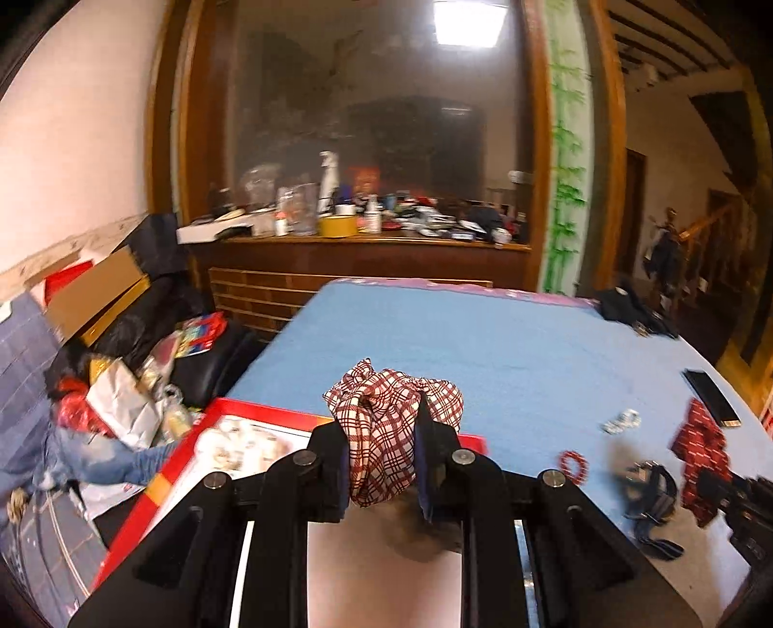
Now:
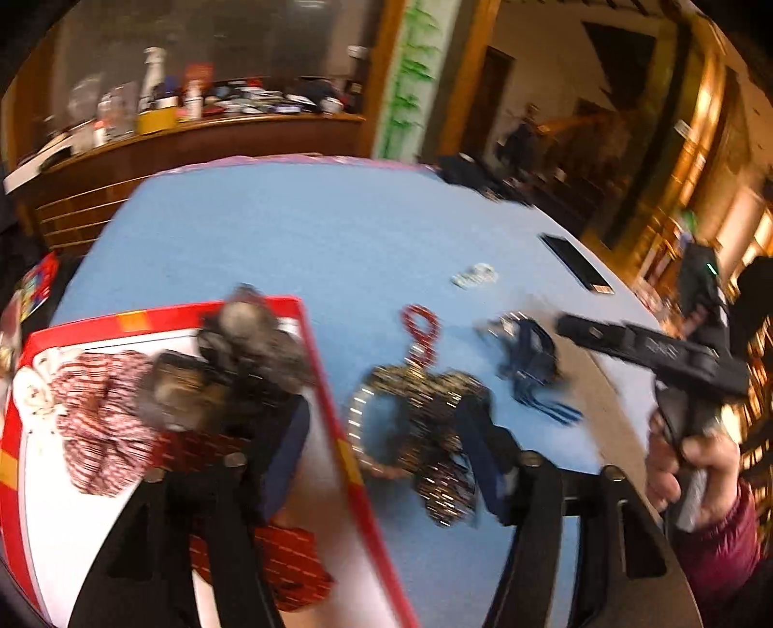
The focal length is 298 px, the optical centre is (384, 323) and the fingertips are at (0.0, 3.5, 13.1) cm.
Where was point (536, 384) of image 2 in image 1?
[653, 524]
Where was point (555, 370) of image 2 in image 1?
[672, 511]
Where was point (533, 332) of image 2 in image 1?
[662, 476]
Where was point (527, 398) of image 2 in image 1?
[643, 537]
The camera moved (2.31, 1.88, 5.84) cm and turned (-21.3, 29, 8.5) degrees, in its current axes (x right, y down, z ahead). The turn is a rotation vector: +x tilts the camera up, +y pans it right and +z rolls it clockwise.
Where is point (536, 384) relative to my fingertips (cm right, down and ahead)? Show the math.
Same point in image 1: (653, 524)
Lens distortion: too large to triangulate
Depth by eye ≈ 22.2 cm
Right of the camera ≈ 12.8 cm
Down from the camera ≈ 5.1 cm
From the fingertips = (right, down, depth) - fingertips = (12.8, 5.1, 22.2) - (0.0, 3.5, 13.1) = (12.8, 1.6, 9.1) cm
Between the fingers? no
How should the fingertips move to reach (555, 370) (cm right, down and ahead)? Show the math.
Same point in image 1: (672, 511)
Lens distortion: too large to triangulate
Depth by eye ≈ 23.3 cm
Right of the camera ≈ 15.3 cm
Down from the camera ≈ 4.2 cm
From the fingertips = (right, down, depth) - fingertips = (15.3, 4.2, 23.3) - (0.0, 3.5, 13.1) = (15.3, 0.7, 10.2) cm
Between the fingers? no
